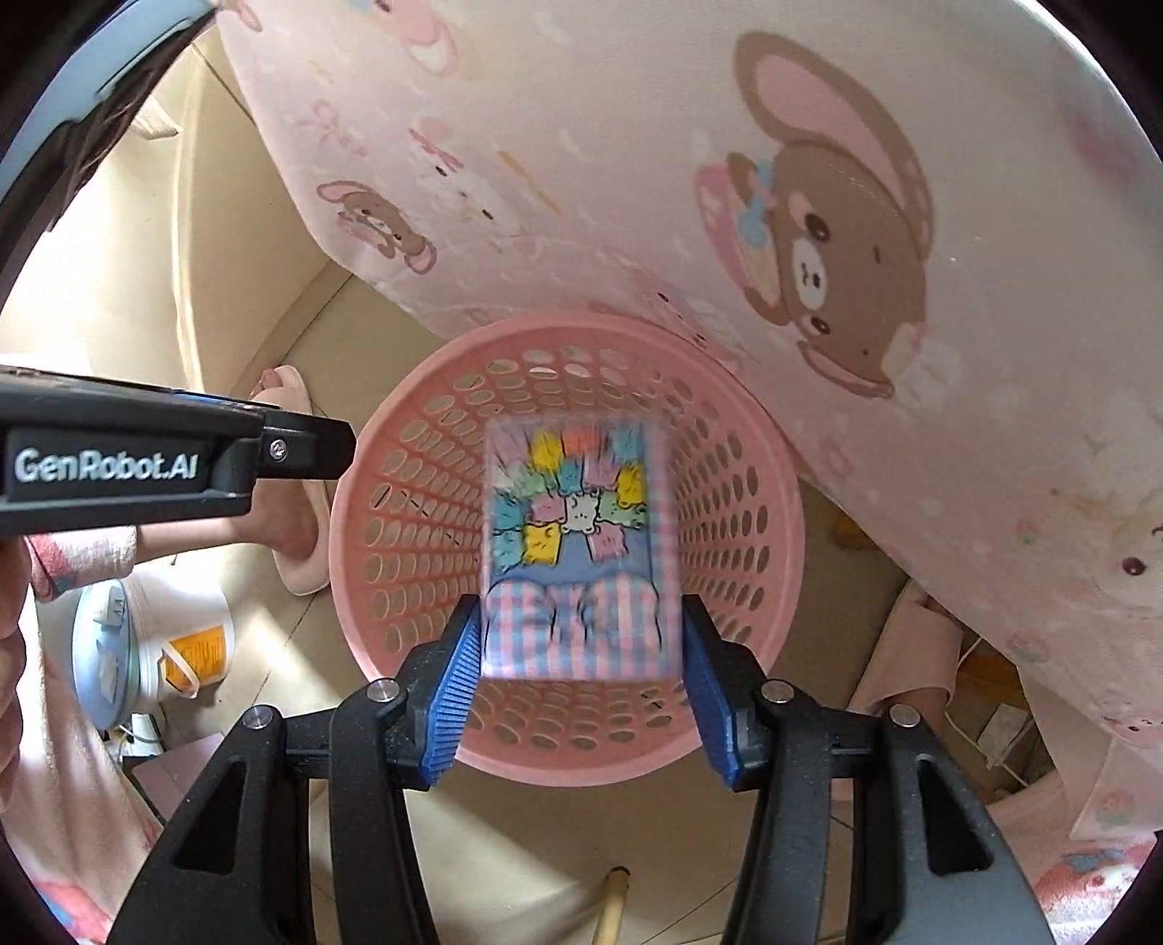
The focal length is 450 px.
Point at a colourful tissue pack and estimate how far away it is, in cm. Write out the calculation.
Position in the image: (579, 563)
Opposite edges: (484, 548), (677, 548)
Apparent size = 677 − 484 = 193 px
Physical size ≈ 5.3 cm
Distance from the camera = focal length × physical size ÷ apparent size = 450 × 5.3 ÷ 193 = 12.4 cm
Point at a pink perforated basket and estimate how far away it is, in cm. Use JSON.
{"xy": [405, 516], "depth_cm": 27.3}
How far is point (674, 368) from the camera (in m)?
0.230
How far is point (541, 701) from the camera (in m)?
0.269
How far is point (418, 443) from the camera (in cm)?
25.7
